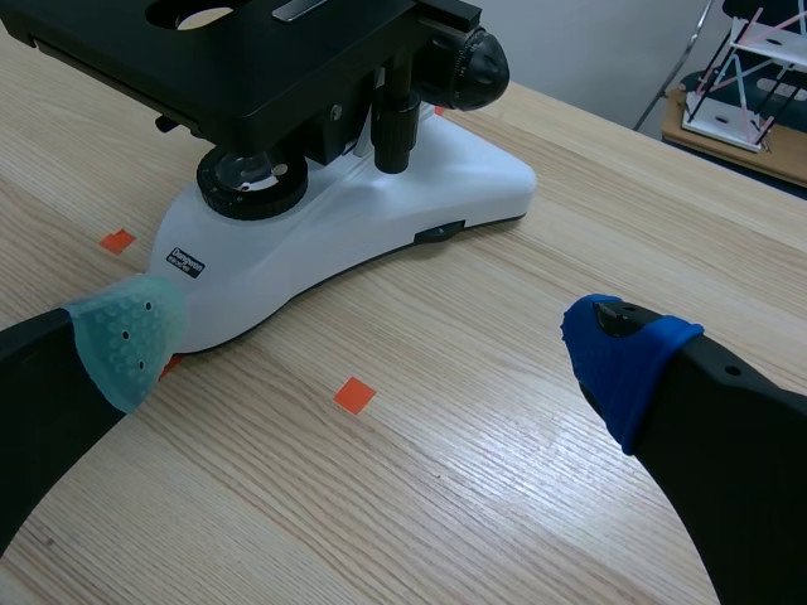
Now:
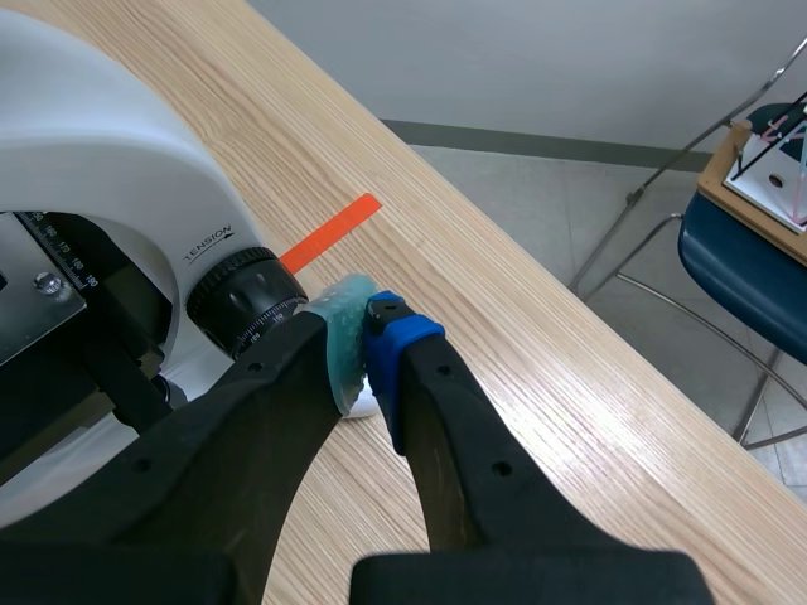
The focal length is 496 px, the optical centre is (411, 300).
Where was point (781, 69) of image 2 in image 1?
[694, 35]
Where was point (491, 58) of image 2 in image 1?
hidden
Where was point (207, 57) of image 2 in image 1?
hidden
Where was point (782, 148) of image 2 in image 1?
[714, 96]
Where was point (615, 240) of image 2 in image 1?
hidden
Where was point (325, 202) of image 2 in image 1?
hidden
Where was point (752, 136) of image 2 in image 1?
[688, 94]
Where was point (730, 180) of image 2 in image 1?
[687, 123]
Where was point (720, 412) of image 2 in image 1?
hidden
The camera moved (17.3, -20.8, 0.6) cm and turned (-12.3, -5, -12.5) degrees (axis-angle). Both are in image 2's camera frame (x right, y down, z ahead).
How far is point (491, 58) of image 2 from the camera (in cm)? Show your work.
Same point in image 1: hidden, so can't triangulate
Depth ≈ 109.9 cm
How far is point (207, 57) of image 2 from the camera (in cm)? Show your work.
Same point in image 1: hidden, so can't triangulate
Depth ≈ 47.7 cm
